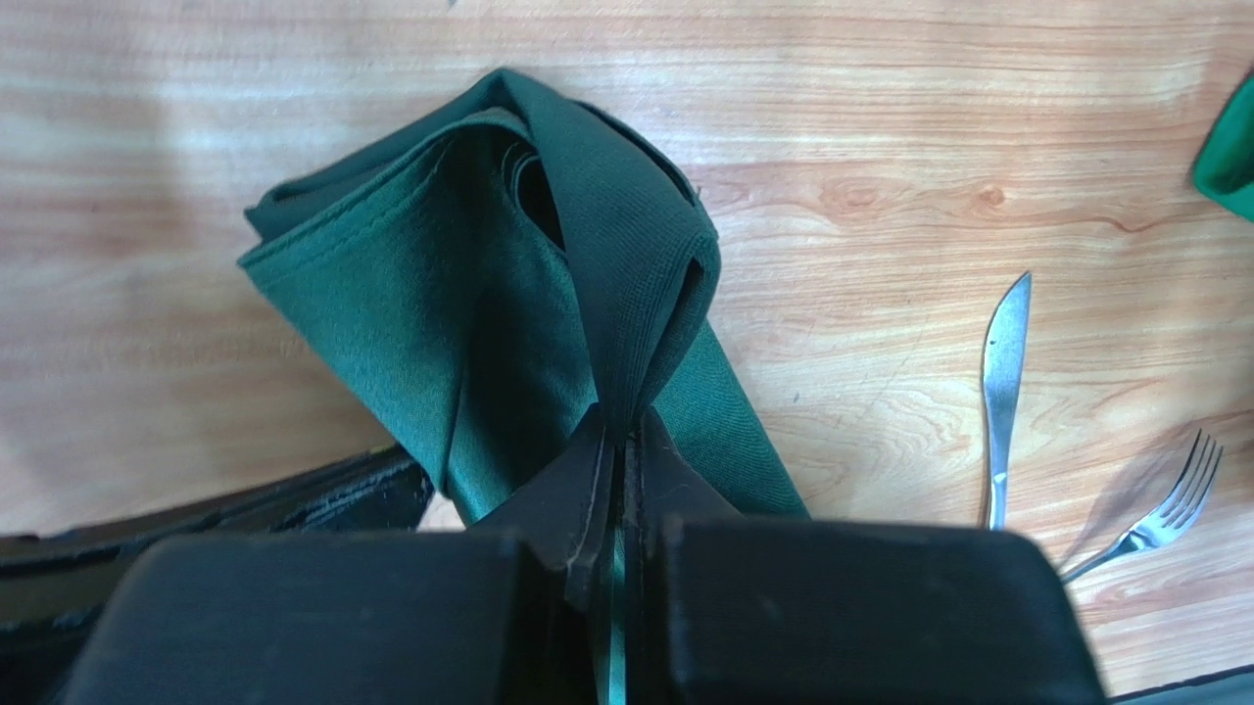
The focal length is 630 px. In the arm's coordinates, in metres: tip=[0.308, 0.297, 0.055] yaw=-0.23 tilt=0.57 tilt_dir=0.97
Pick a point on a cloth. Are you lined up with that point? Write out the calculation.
Cloth: at (441, 294)
Going straight down, the gripper lands at: (592, 372)
Error right in the image ≈ -0.038 m
Error up in the image ≈ 0.028 m
Image right, in the arm's axes = (cos(yaw), sin(yaw)) = (cos(-0.23), sin(-0.23)) = (0.974, -0.228)
Image up, in the arm's axes = (-sin(yaw), cos(yaw)) = (0.228, 0.974)
Move = error right × image right + error up × image up = -0.038 × (0.974, -0.228) + 0.028 × (0.228, 0.974) = (-0.031, 0.036) m
New position = tip + move = (0.308, 0.297) + (-0.031, 0.036) = (0.277, 0.333) m
Length of the move = √((-0.031)² + 0.036²) = 0.048 m
Lined up (within 0.02 m)? 0.048 ≥ 0.02, so no
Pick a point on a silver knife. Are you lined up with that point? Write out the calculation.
Silver knife: at (1002, 373)
Going straight down, the gripper lands at: (592, 372)
Error right in the image ≈ 0.147 m
Error up in the image ≈ -0.019 m
Image right, in the arm's axes = (cos(yaw), sin(yaw)) = (cos(-0.23), sin(-0.23)) = (0.974, -0.228)
Image up, in the arm's axes = (-sin(yaw), cos(yaw)) = (0.228, 0.974)
Move = error right × image right + error up × image up = 0.147 × (0.974, -0.228) + (-0.019) × (0.228, 0.974) = (0.139, -0.052) m
New position = tip + move = (0.308, 0.297) + (0.139, -0.052) = (0.447, 0.245) m
Length of the move = √(0.139² + (-0.052)²) = 0.148 m
Lined up (within 0.02 m)? 0.148 ≥ 0.02, so no
